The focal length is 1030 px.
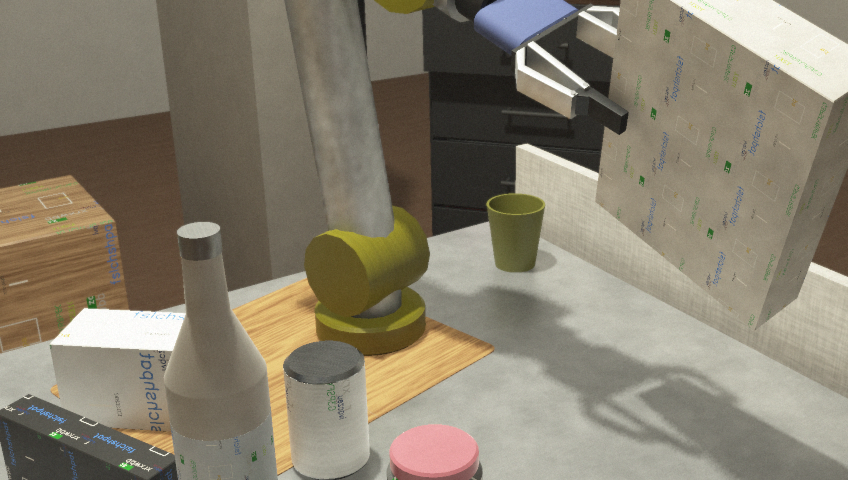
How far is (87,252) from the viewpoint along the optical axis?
221.1 cm

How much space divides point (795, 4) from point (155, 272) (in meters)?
3.09

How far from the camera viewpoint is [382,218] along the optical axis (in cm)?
113.6

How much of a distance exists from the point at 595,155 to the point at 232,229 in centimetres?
85.0

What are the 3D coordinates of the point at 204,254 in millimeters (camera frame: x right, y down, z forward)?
(-153, 10, 720)

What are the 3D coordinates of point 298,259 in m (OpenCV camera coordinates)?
(-0.275, 0.043, 2.267)

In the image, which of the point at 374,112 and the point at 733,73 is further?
the point at 374,112

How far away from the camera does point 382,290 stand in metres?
1.14

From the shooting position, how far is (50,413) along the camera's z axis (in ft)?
3.01

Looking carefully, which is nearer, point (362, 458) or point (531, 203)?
point (362, 458)

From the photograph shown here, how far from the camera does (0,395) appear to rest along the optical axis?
3.619 feet

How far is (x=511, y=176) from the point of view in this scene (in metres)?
2.40

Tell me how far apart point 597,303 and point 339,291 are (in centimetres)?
33.0

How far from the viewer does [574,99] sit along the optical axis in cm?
88.4

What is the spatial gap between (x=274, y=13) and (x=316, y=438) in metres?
1.30

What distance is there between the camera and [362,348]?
3.777 ft

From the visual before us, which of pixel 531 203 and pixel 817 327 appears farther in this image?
pixel 531 203
